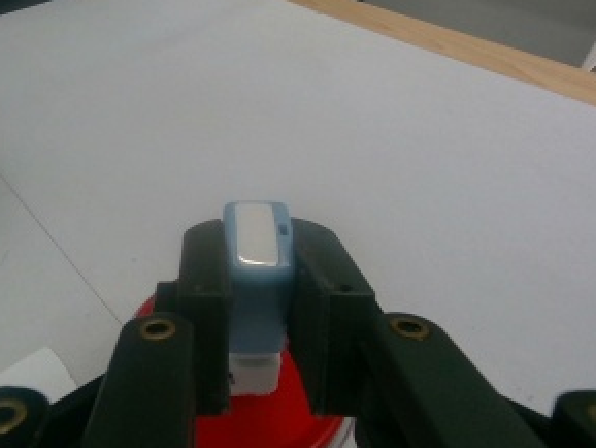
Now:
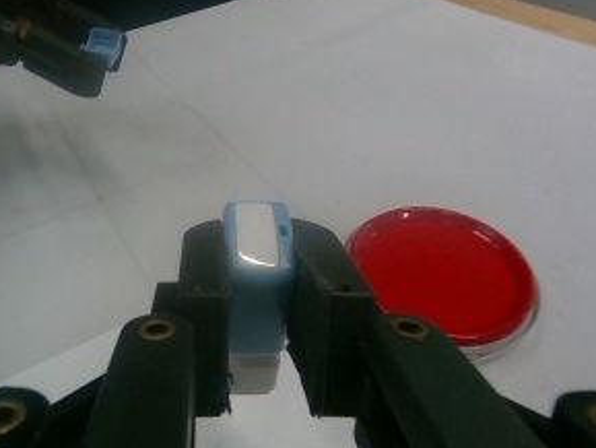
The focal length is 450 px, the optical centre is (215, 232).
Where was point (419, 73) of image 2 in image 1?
[249, 82]
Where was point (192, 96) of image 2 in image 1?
out of view
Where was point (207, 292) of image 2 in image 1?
on the gripper
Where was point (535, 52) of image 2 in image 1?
[368, 55]
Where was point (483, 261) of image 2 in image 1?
hidden
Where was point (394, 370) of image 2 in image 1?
on the gripper
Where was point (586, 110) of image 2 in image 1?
[417, 119]
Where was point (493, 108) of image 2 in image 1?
[325, 121]
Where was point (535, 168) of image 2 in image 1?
[367, 193]
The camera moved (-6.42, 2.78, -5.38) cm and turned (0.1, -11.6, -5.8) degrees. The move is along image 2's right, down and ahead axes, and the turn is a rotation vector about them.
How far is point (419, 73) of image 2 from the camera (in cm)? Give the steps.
In image 1: (249, 82)
Lens distortion: small
Without the rotation = (249, 82) rotated by (-0.1, 11.6, 5.8) degrees = (359, 86)
Parallax in x = 359 - 419 = -60 px
Pixels from centre = 359 - 215 = 144 px
Depth = (focal length * move right - pixels from centre * move ahead) / parallax = (450 * (-6.42) - 144 * (-5.38)) / (-60) = (-2889 - (-774.72)) / (-60) = -2114.28 / (-60) = 35.2 cm
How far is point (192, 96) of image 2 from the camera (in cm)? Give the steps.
In image 1: out of view, so can't triangulate
Depth by eye: about 35.6 cm
